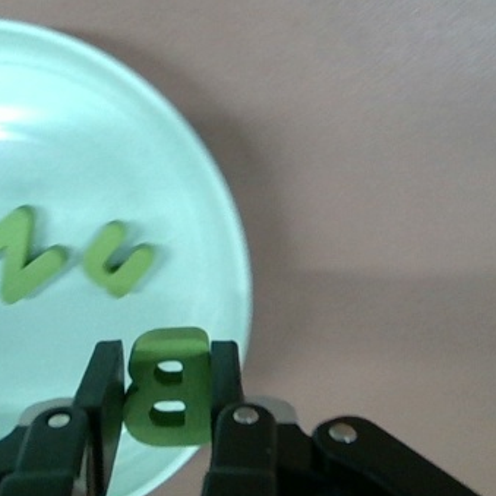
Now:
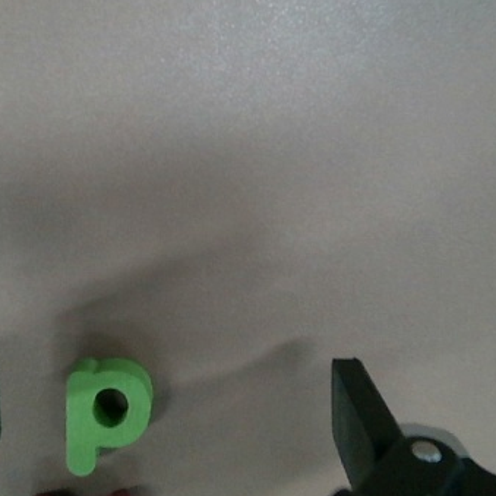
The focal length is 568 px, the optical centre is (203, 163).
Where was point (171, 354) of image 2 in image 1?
out of view
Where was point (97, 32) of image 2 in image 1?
out of view
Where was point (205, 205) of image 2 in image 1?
out of view
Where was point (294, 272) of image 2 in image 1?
out of view
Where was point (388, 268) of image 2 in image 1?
out of view
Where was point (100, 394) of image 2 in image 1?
out of view
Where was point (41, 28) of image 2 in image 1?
out of view
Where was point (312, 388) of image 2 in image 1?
out of view
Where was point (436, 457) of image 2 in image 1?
on the gripper
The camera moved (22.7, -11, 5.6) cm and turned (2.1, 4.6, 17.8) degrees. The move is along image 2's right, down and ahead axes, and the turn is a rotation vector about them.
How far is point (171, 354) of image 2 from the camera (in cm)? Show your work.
In image 1: out of view, so can't triangulate
Depth by eye ≈ 16.7 cm
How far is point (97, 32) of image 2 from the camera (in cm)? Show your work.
In image 1: out of view, so can't triangulate
Depth by eye ≈ 15.6 cm
